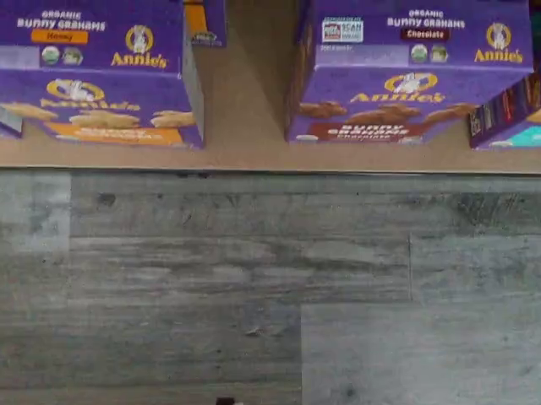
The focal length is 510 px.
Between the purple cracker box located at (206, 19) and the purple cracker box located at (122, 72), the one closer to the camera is the purple cracker box located at (122, 72).
